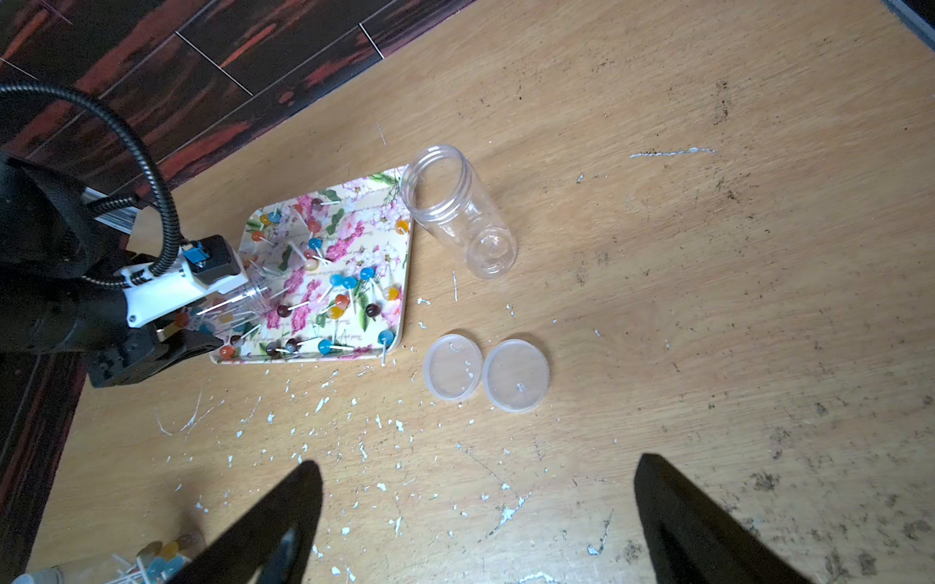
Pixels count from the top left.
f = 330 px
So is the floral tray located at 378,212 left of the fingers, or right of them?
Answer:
The lateral correction needed for the floral tray located at 378,212 is to the left.
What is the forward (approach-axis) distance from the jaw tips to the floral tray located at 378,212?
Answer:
The floral tray located at 378,212 lies ahead of the gripper tips, along the gripper axis, by 33.2 cm.
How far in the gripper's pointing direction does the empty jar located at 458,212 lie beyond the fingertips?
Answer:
Only counting the approach direction, the empty jar located at 458,212 is forward of the fingertip plane by 15.9 cm.
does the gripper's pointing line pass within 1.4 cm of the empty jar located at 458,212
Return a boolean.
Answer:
false
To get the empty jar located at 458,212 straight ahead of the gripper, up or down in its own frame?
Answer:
For pointing at the empty jar located at 458,212, the required vertical shift in the gripper's own frame is up.
